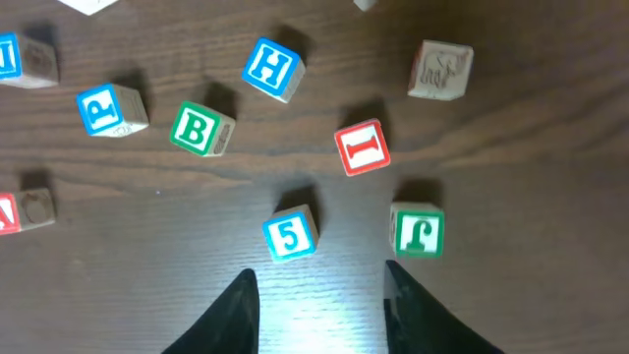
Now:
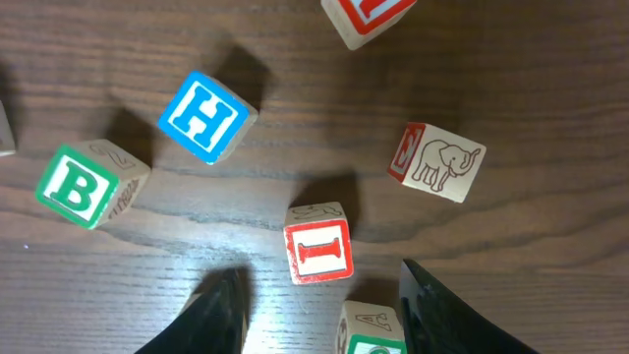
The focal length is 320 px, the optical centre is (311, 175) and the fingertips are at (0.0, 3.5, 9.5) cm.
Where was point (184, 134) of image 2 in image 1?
[259, 80]
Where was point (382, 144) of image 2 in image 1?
[399, 74]
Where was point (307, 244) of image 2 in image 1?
[353, 144]
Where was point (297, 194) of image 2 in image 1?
[341, 123]
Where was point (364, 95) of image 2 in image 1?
[378, 41]
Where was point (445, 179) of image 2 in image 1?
[446, 78]
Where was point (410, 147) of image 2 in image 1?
[416, 64]
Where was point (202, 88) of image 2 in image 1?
[267, 47]
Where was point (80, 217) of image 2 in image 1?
[197, 149]
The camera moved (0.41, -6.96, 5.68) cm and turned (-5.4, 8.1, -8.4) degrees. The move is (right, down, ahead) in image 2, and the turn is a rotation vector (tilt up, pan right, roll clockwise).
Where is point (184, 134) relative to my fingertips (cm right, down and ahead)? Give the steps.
Same point in image 1: (259, 80)
Lens distortion: small
With the camera's turn undone = (259, 80) rotated by (5.4, -8.1, 8.4) degrees = (227, 32)
Parallax in y = 32 - 134 = -102 px
Pixels from centre = 32 - 175 = -143 px
Depth = (focal length × move down - pixels from centre × move ahead) / parallax = (320 × (-6.96) - (-143) × 5.68) / (-102) = (-2227.2 - (-812.24)) / (-102) = -1414.96 / (-102) = 13.9 cm
Right of the camera = (x - centre x) × depth / focal length = (184 - 311) × 13.9 / 320 = -5.5 cm
Down from the camera = (y - centre y) × depth / focal length = (134 - 175) × 13.9 / 320 = -1.8 cm
From the fingertips = (right, down, depth) - fingertips = (-5.5, -1.8, 13.9) - (0.0, 3.5, 9.5) = (-5.5, -5.3, 4.4) cm
Would closing now pinch that exact spot? no
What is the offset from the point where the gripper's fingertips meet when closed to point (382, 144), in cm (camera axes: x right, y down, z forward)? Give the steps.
Same point in image 1: (399, 74)
Lens distortion: small
With the camera's turn undone = (399, 74) rotated by (5.4, -8.1, 8.4) degrees = (370, 55)
Parallax in y = 55 - 144 = -89 px
Pixels from centre = 55 - 175 = -120 px
Depth = (focal length × move down - pixels from centre × move ahead) / parallax = (320 × (-6.96) - (-120) × 5.68) / (-89) = (-2227.2 - (-681.6)) / (-89) = -1545.6 / (-89) = 17.4 cm
Right of the camera = (x - centre x) × depth / focal length = (382 - 311) × 17.4 / 320 = 3.9 cm
Down from the camera = (y - centre y) × depth / focal length = (144 - 175) × 17.4 / 320 = -1.7 cm
From the fingertips = (right, down, depth) - fingertips = (3.9, -1.7, 17.4) - (0.0, 3.5, 9.5) = (3.9, -5.2, 7.9) cm
Would closing now pinch that exact spot? no
